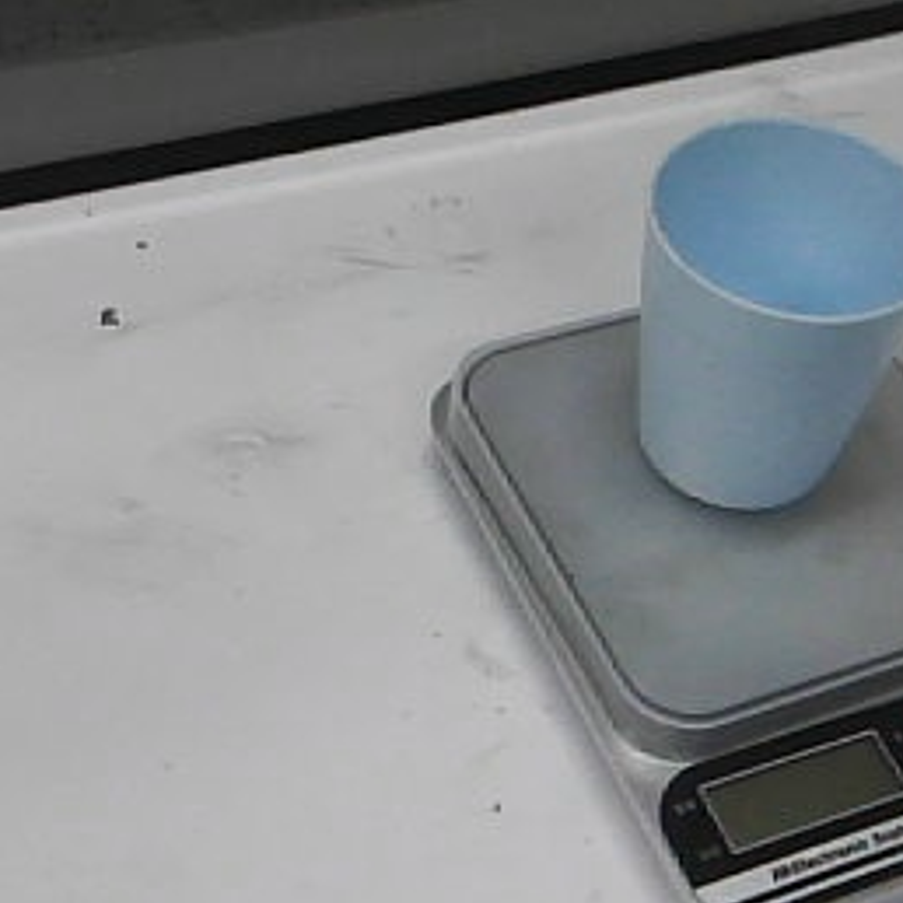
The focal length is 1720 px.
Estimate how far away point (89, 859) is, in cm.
43.5
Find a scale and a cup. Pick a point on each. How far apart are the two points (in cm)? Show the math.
Scale: at (848, 705), depth ≈ 46.1 cm
Cup: at (792, 243), depth ≈ 45.9 cm
Offset in the image plane ≈ 12.4 cm
Depth offset = 46.1 − 45.9 = 0.2 cm
Straight-line distance = √(offset in the image plane² + depth offset²) = √(12.4² + 0.2²) = 12.4 cm
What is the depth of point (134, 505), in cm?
50.3
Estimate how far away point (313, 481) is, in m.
0.52
